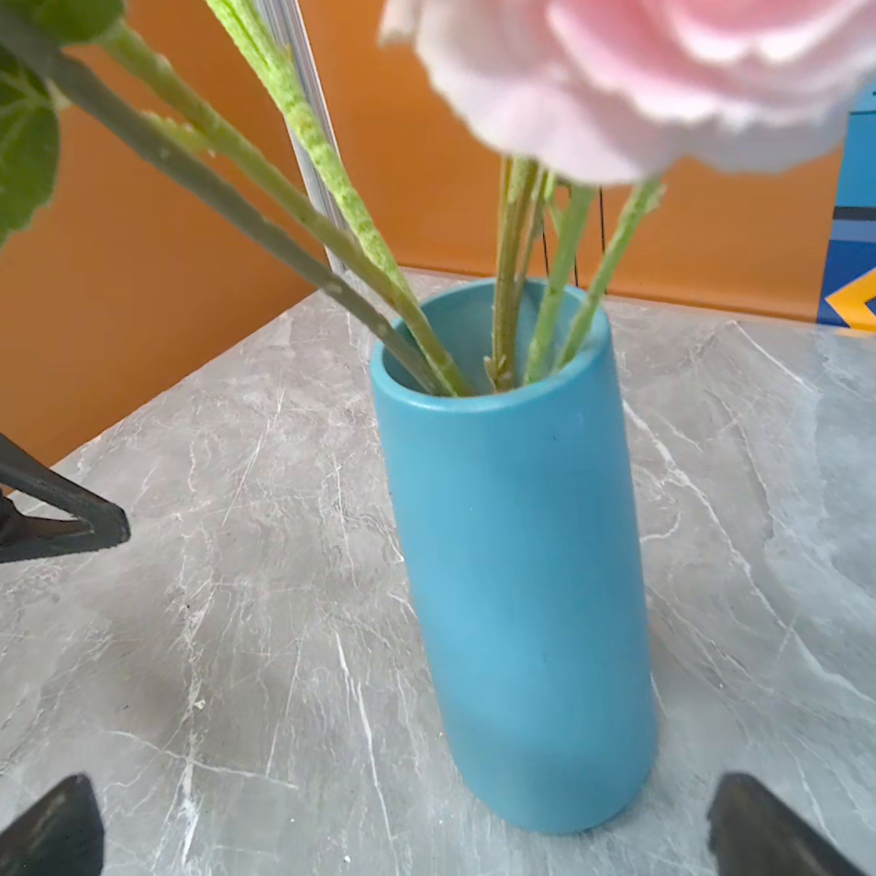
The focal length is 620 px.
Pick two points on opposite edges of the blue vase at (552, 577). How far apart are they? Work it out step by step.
True size: about 7.8 cm
Opposite edges: (413, 598), (640, 565)
Apparent size = sqrt((640 - 413)^2 + (598 - 565)^2) = 229 px
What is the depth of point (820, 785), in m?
0.267
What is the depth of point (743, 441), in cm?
43.3
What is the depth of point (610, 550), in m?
0.194
